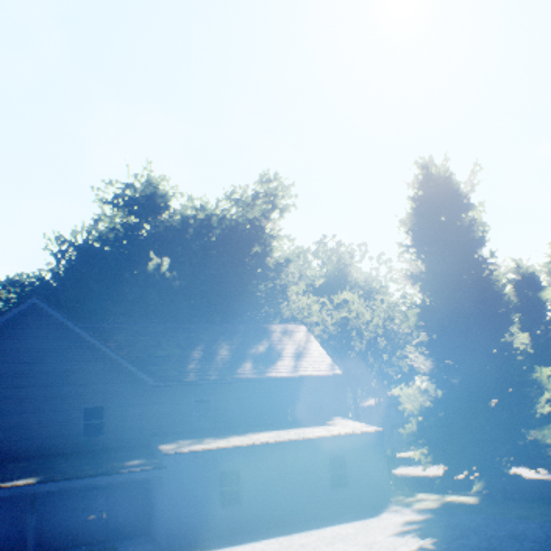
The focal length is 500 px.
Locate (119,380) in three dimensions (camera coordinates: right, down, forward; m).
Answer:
(-7.41, 5.27, 25.64)

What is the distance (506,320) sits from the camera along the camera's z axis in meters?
20.1

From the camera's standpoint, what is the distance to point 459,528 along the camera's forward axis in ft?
49.2

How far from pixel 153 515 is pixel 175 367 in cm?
747

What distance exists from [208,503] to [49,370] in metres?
10.1

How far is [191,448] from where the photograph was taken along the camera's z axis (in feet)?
68.5

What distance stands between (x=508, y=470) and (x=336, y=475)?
25.5ft

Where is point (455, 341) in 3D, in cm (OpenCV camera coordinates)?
(750, 278, 1972)

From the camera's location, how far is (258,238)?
1722 inches

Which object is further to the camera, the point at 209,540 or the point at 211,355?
the point at 211,355

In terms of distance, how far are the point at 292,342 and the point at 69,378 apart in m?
12.9

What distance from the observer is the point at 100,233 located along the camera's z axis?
49.2 m

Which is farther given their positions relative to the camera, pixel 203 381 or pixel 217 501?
pixel 203 381

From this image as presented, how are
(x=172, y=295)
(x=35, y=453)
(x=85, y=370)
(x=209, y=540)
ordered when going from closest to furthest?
1. (x=209, y=540)
2. (x=35, y=453)
3. (x=85, y=370)
4. (x=172, y=295)

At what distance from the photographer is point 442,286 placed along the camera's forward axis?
21101 millimetres

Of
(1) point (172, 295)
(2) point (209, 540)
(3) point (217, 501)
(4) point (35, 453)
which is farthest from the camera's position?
(1) point (172, 295)

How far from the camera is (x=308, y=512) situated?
836 inches

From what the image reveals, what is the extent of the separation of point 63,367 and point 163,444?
21.3 feet

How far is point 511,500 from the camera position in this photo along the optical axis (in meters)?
18.8

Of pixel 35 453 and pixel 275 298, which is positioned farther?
pixel 275 298

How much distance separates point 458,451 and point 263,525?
28.6 ft

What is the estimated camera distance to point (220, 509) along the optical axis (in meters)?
20.3

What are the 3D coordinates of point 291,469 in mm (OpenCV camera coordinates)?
(764, 8654, 21666)
